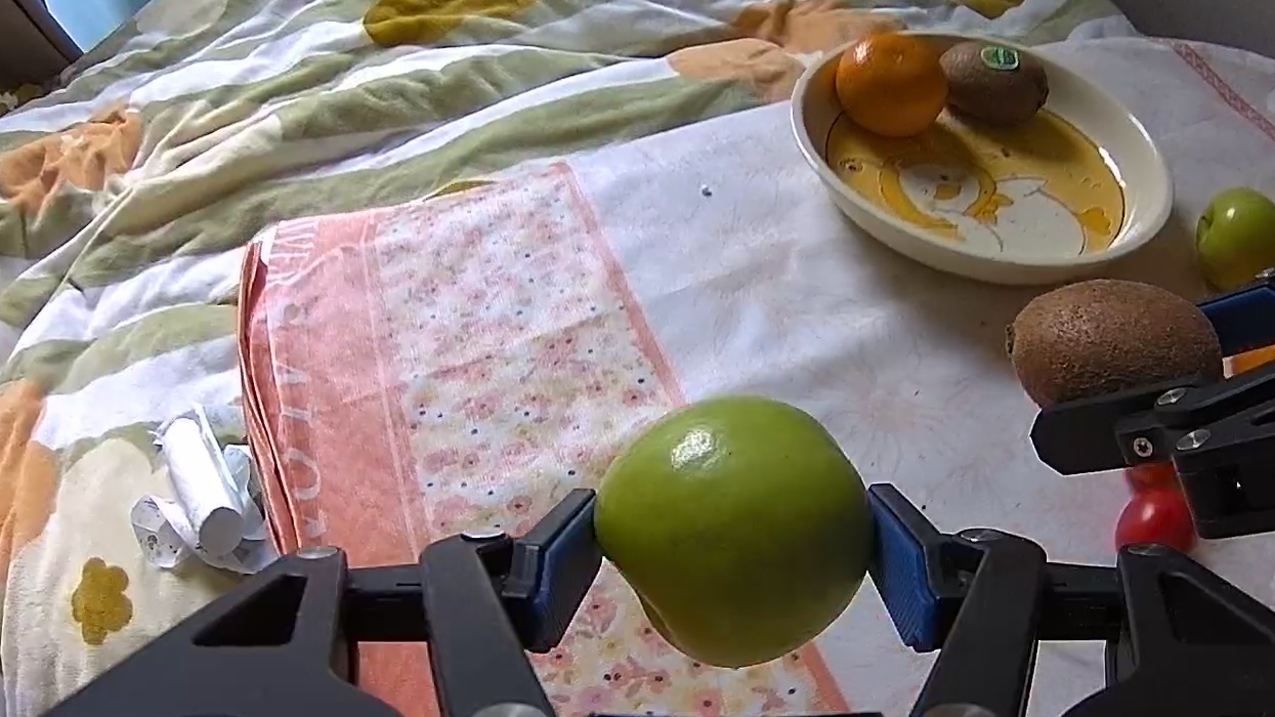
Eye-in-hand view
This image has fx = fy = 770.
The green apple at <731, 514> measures 43 millimetres across.
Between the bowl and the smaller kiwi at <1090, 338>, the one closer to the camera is the smaller kiwi.
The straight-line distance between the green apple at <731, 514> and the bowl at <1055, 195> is 316 millimetres.
